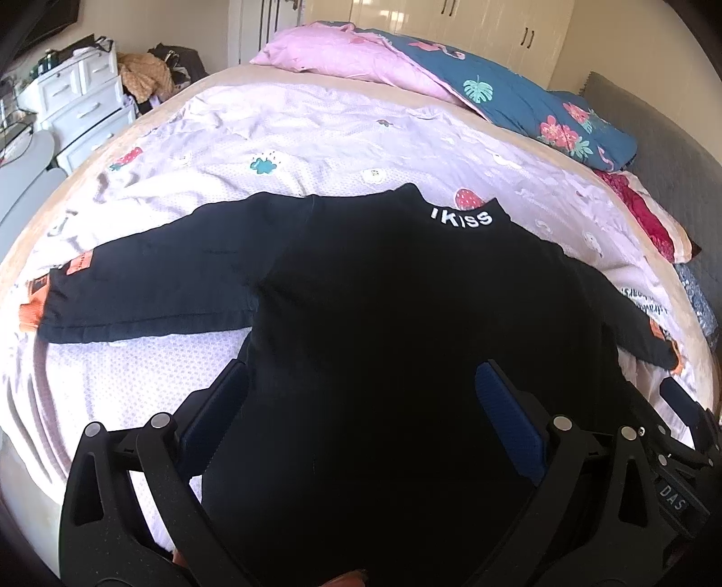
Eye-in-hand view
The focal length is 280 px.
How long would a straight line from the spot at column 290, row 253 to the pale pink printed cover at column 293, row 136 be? 11.0 inches
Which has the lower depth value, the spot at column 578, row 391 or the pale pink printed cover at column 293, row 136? the spot at column 578, row 391
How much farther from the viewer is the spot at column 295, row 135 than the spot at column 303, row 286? 7.3 inches
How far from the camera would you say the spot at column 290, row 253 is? 9.8 inches
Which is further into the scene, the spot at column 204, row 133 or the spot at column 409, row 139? the spot at column 409, row 139
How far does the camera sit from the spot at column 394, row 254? 10.8 inches
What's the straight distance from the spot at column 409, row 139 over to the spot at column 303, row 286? 15.9 inches
